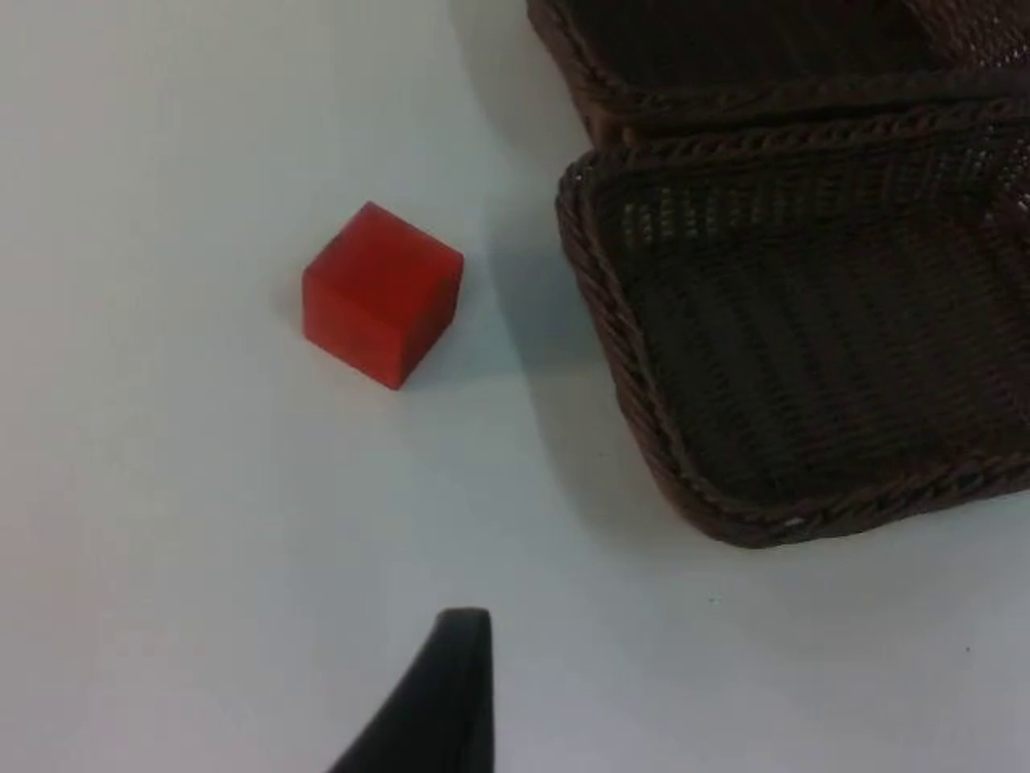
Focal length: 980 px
Before I do anything, I need to know how wide the red cube at (380, 293) is. No need to be exact.
Roughly 0.07 metres.
Let me know the depth of the red cube at (380, 293). No need to be exact.
Roughly 0.40 metres.
